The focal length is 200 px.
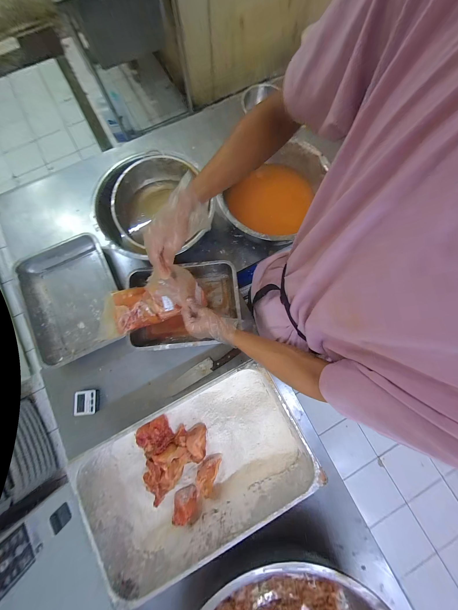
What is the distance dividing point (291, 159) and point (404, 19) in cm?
63.2

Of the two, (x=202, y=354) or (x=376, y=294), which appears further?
(x=202, y=354)

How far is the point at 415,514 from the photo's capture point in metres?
1.528

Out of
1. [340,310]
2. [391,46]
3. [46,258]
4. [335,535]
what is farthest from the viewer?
[46,258]

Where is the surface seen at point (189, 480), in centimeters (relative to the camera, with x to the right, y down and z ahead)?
(-11.2, 50.0, 56.1)

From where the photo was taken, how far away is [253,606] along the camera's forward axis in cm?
53.1

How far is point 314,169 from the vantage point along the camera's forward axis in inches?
28.42

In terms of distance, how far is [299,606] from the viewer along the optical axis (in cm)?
53.4

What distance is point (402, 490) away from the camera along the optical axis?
62.12 inches

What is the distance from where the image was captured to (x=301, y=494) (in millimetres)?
456

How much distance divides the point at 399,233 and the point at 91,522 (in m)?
0.762

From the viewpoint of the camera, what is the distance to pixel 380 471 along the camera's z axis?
1425mm

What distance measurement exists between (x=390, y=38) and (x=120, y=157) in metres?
0.983

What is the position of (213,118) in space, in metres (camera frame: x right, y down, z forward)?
(-0.069, -0.834, 0.883)

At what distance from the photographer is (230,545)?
0.435 metres

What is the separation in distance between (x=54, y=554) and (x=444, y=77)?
225.8 centimetres

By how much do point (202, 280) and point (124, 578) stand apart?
0.758m

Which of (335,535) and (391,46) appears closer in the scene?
(391,46)

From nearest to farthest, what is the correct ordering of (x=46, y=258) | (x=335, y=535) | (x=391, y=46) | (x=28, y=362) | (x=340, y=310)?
(x=391, y=46), (x=340, y=310), (x=335, y=535), (x=46, y=258), (x=28, y=362)

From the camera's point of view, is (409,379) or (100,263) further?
(100,263)

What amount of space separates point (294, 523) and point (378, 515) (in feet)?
5.344

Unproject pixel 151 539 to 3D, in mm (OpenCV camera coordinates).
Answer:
(-202, 613, 516)

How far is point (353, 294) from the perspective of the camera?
246 millimetres
